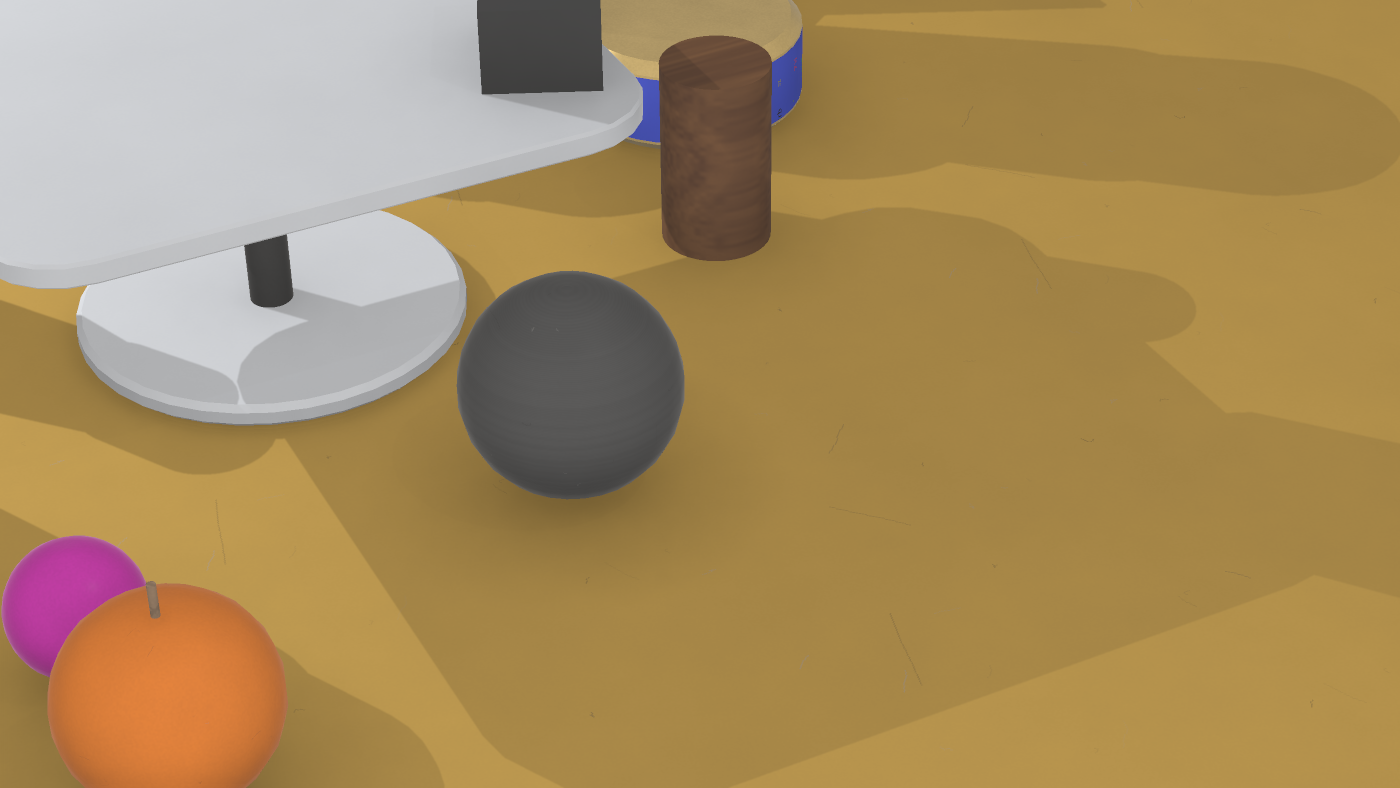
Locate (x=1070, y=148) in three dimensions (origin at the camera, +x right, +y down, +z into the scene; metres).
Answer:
(0.132, -0.087, 1.019)

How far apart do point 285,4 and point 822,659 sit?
0.929 ft

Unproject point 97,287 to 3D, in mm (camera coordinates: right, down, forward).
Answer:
(-197, -35, 936)

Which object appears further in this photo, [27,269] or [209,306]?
[209,306]

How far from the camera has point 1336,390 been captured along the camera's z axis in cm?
89.6

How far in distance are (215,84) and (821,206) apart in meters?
0.225

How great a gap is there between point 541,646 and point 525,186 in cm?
24.9

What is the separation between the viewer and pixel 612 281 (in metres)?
0.835

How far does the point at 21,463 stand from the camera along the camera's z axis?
0.871 m

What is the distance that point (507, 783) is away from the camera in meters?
0.753

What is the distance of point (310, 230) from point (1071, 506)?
0.922ft

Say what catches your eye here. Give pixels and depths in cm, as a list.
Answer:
- block (540,46): 85.4 cm
- cylinder (715,147): 93.5 cm

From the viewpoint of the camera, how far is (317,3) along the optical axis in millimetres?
912

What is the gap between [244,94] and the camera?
0.864 m

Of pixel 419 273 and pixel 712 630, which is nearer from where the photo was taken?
pixel 712 630

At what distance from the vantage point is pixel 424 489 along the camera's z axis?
858 mm

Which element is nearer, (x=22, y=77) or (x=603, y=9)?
(x=22, y=77)

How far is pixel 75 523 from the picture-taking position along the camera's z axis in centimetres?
84.6
